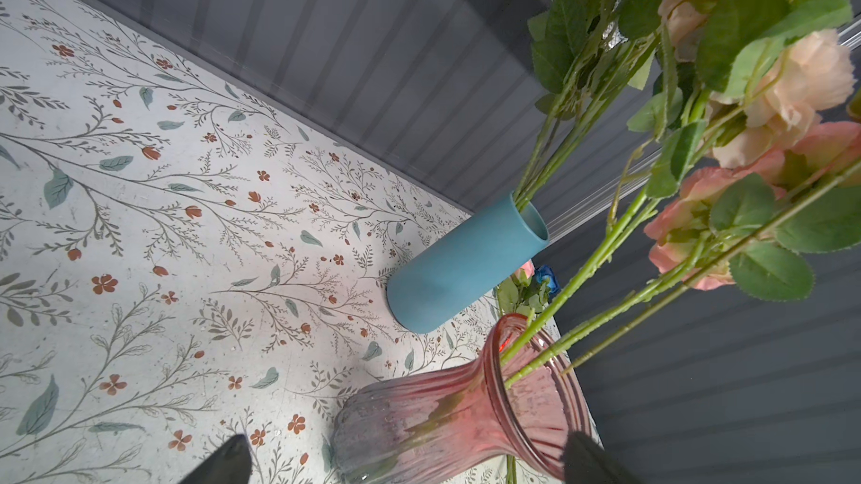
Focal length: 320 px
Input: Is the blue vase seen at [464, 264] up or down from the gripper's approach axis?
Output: Down
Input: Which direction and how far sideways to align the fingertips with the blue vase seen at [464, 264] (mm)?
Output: Right 68 mm
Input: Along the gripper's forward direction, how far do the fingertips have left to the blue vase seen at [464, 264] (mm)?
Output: 273 mm
